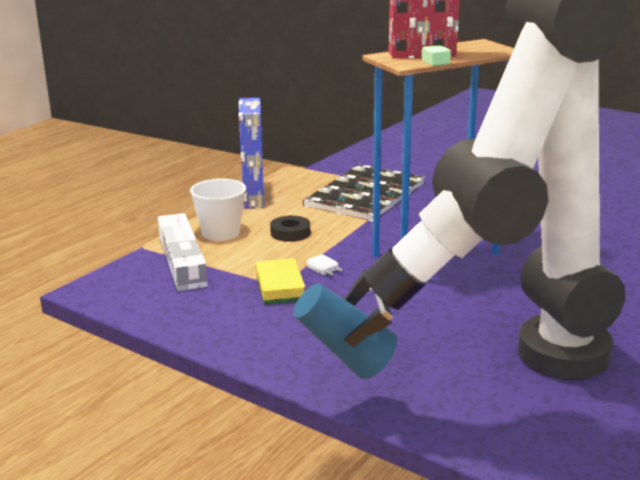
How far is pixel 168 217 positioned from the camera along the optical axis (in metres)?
1.47

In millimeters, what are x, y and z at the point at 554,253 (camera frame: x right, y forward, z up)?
(276, 1055, -16)

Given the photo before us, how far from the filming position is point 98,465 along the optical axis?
2.38 metres

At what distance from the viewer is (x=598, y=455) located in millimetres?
965

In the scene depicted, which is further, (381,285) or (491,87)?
(491,87)

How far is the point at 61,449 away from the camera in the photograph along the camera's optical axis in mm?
2443

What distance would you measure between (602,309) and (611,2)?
365mm

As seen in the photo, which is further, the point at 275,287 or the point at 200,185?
the point at 200,185

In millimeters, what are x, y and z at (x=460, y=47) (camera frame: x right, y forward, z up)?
(207, 1323, 284)

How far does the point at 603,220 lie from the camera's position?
1534 millimetres

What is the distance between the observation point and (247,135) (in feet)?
5.06

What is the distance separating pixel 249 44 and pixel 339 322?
3.53 metres

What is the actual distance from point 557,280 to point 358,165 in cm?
74.9

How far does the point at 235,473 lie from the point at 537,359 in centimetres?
141.2

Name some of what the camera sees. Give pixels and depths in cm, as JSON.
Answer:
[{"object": "sponge", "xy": [279, 281], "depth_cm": 128.9}, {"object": "plug", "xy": [323, 265], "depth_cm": 135.8}]

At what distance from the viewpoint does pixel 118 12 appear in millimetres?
4690

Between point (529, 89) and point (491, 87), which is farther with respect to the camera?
point (491, 87)

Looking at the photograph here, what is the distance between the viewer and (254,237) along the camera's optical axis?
148.8 cm
